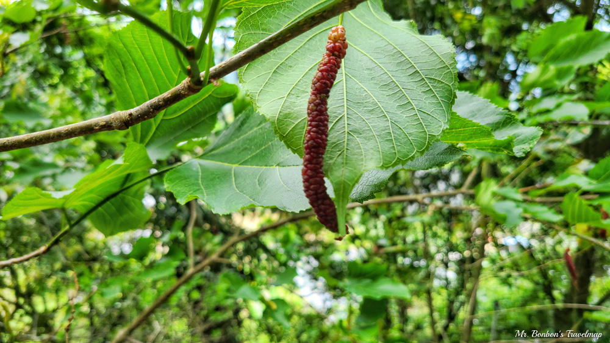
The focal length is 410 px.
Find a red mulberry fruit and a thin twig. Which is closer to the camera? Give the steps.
Red mulberry fruit: at (321, 130), depth ~ 18.5 cm
Thin twig: at (154, 27), depth ~ 16.1 cm
Compare the depths: 16.1 < 18.5
Closer to the camera: thin twig
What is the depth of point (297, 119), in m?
0.217
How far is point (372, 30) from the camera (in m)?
0.233
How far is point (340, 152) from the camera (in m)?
0.198
